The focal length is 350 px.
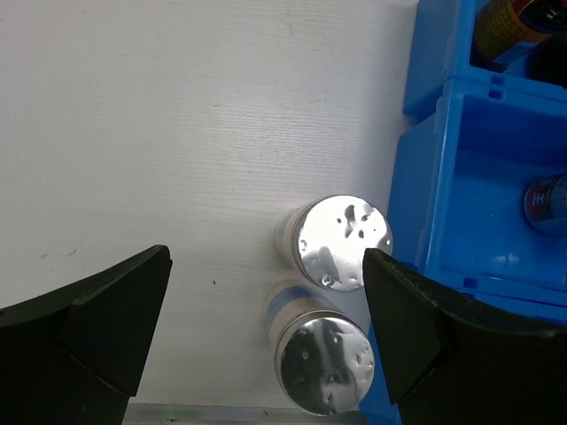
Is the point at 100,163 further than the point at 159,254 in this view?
Yes

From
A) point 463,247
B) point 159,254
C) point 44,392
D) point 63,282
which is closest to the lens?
point 44,392

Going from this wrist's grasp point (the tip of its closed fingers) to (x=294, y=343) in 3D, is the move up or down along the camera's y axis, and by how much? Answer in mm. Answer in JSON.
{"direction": "down", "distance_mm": 56}

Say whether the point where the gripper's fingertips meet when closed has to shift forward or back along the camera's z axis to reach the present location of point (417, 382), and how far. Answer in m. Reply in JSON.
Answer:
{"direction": "back", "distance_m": 0.058}

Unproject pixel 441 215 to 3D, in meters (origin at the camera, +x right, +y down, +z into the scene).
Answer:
(0.118, 0.000, 0.249)

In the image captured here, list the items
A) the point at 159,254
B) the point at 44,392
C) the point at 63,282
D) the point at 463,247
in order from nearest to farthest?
the point at 44,392, the point at 159,254, the point at 63,282, the point at 463,247

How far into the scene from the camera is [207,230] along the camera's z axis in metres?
0.341

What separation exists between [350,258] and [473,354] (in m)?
0.136

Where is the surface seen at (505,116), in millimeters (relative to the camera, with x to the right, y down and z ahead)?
(182, -79, 274)

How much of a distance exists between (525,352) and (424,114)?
336 millimetres

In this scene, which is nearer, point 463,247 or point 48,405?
point 48,405

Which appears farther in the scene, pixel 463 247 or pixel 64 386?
pixel 463 247

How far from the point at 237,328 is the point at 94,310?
0.263 m

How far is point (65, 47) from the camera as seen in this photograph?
0.335 meters

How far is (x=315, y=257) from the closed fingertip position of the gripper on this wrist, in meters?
0.059

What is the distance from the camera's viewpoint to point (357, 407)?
350mm

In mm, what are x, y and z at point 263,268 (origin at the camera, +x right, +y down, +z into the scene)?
(-13, 52, 345)

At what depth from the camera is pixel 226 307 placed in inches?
13.40

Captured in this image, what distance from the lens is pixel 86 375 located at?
8.9 cm

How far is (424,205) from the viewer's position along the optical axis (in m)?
0.273

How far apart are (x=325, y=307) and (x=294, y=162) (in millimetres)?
172

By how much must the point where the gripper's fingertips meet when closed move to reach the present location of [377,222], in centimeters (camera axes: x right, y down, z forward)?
(6.4, -1.3, 5.4)

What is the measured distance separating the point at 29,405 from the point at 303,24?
0.380m

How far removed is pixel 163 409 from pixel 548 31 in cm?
46.8

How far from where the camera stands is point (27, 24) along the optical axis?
1.091 ft

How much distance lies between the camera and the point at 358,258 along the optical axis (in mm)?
201

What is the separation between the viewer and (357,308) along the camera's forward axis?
353 mm
